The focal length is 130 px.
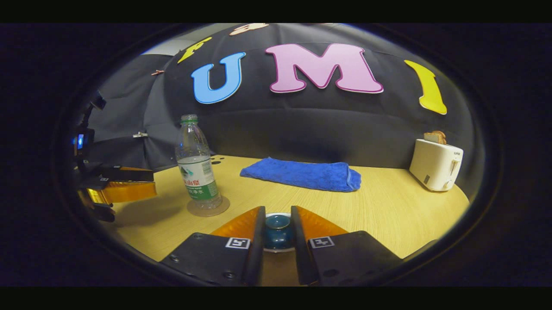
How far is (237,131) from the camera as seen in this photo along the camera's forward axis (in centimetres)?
52.7

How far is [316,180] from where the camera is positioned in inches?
12.60

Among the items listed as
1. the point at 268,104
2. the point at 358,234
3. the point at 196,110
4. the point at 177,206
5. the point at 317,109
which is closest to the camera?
the point at 358,234

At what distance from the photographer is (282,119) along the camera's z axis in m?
0.43

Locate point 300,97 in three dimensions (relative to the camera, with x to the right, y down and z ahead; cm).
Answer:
(7.8, -24.8, 36.3)

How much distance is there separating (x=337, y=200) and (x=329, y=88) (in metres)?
0.36

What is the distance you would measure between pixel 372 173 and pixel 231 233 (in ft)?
1.44

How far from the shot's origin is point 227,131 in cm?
54.7

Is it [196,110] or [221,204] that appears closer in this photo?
[221,204]

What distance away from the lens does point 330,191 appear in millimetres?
277

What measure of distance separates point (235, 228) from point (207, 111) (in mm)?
641

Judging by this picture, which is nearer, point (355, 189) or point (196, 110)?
point (355, 189)

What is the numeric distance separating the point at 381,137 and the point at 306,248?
453 millimetres

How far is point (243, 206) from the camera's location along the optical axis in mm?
240

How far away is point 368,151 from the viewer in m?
0.36

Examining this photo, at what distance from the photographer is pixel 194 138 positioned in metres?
0.17

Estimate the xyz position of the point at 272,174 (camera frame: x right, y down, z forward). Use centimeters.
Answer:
(-1.0, 2.8, 37.5)
